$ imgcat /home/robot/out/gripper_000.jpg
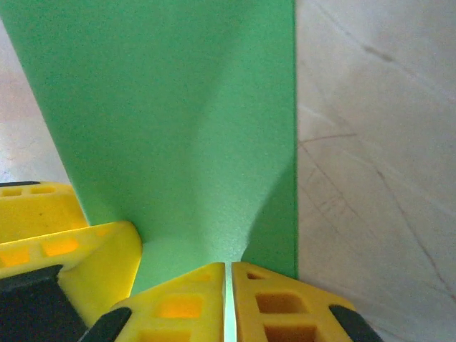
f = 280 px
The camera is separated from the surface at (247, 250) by 3.3 inches.
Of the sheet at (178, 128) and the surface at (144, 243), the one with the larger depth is the surface at (144, 243).
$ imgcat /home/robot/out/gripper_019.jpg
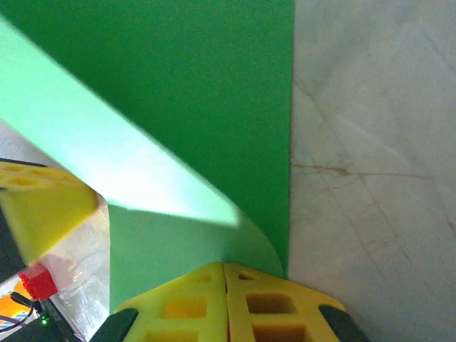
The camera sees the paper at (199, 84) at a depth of 2.8 inches.
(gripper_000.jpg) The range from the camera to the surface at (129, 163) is 3.9 inches.
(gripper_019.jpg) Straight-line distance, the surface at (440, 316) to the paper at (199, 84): 2.6 inches.
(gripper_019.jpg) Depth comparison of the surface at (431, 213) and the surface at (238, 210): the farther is the surface at (238, 210).
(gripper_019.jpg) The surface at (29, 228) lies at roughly 4.6 inches from the camera.
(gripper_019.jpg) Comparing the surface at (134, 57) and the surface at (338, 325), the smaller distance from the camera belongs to the surface at (338, 325).
